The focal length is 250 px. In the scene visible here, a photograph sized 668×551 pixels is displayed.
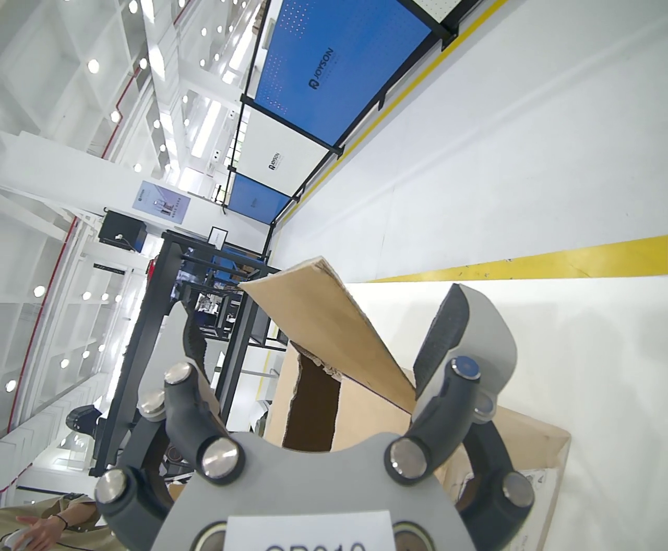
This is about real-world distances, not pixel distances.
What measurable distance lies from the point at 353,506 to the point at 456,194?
1.373 metres

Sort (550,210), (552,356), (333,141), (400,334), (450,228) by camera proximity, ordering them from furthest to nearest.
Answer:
(333,141), (450,228), (550,210), (400,334), (552,356)

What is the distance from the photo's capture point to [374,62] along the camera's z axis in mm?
1859

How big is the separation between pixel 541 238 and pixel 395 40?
178.2cm

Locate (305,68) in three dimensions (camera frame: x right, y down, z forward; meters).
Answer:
(-0.146, -1.700, 1.996)

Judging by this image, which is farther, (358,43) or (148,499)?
(358,43)

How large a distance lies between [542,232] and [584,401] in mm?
833

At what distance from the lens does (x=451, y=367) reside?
72mm

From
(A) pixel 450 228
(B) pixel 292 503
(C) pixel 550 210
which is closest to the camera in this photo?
(B) pixel 292 503

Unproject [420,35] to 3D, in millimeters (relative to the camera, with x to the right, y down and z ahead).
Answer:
(671, -1649, 1604)

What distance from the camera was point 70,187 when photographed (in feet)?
9.327

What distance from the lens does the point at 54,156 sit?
2782 millimetres

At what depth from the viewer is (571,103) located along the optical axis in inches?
31.72

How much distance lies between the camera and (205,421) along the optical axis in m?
0.067

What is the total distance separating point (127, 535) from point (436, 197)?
148.4 cm

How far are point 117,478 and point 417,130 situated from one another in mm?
2008

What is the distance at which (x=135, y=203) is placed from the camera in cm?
310.3

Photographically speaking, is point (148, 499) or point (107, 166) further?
point (107, 166)

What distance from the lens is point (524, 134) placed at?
0.953 m

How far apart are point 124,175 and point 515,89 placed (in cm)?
394.2

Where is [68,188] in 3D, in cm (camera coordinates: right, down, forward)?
(-300.9, -103.9, 283.5)

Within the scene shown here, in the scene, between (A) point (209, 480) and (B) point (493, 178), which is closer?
(A) point (209, 480)

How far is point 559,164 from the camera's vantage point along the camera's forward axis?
0.808 metres
